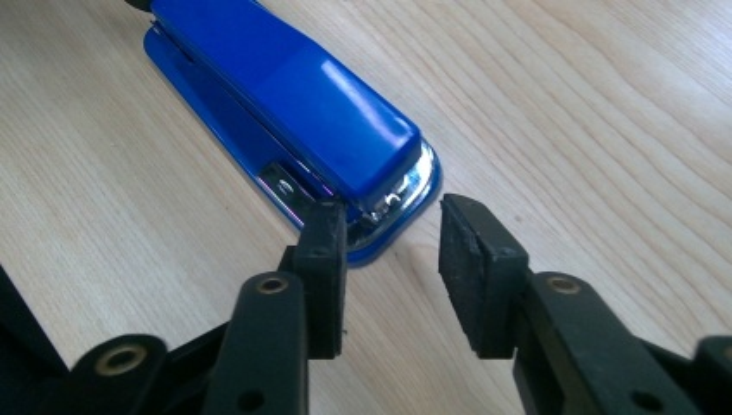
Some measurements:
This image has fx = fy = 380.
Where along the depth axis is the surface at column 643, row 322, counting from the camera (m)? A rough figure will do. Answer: Maybe 0.13 m.
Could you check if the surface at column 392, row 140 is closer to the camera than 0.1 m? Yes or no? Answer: yes
